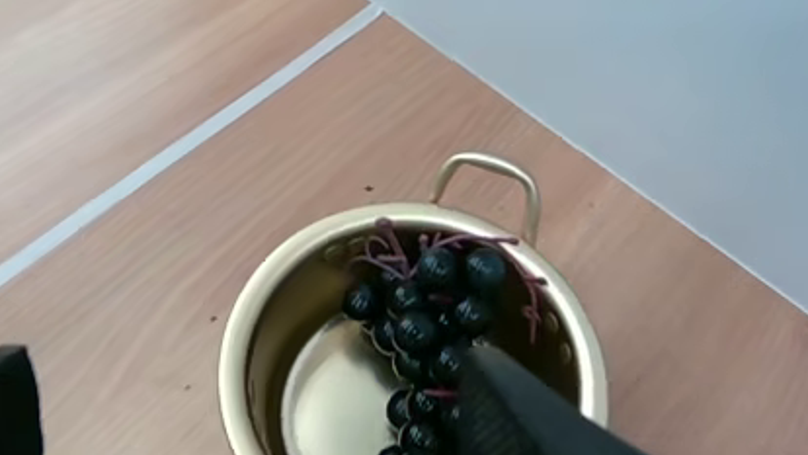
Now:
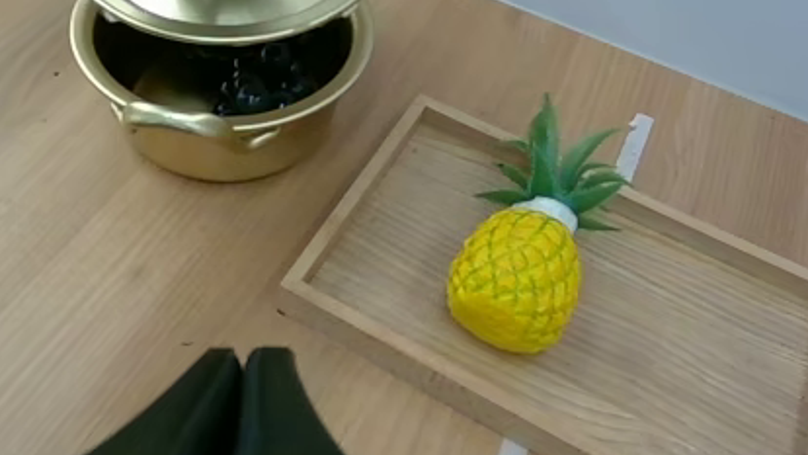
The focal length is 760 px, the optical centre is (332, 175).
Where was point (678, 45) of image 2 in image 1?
out of view
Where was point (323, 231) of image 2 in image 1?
out of view
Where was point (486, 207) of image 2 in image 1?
out of view
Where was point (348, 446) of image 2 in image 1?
out of view
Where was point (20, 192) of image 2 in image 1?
out of view
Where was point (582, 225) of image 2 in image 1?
out of view
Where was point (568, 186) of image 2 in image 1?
out of view
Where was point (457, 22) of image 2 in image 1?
[724, 331]
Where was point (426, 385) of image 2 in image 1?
out of view
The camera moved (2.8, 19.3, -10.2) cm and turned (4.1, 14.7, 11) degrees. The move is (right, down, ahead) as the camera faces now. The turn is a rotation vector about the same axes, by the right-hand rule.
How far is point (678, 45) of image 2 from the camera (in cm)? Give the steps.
In image 1: out of view, so can't triangulate
Depth ≈ 51.9 cm
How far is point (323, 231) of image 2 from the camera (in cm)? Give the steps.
In image 1: out of view, so can't triangulate
Depth ≈ 39.1 cm
